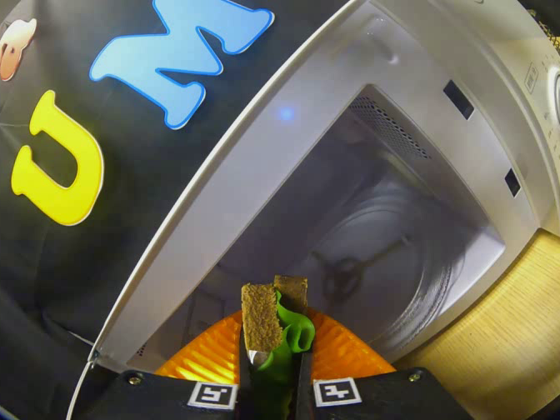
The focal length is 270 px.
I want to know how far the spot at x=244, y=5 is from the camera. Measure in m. 0.411
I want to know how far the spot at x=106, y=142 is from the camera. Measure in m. 0.496
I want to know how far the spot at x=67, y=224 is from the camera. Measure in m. 0.539
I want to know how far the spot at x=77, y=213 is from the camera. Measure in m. 0.536
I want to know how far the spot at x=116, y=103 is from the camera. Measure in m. 0.471
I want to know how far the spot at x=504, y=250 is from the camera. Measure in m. 0.154
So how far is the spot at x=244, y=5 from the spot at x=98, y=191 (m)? 0.573
